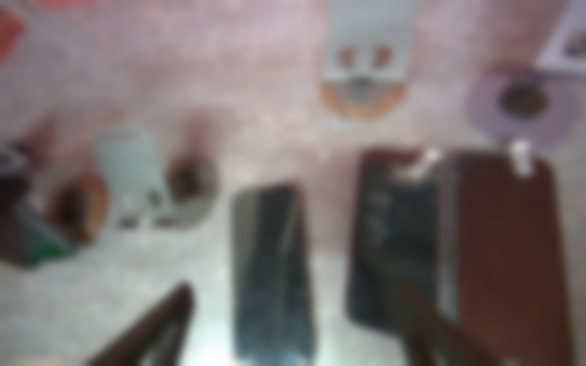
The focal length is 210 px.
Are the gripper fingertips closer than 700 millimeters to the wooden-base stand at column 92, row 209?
Yes.
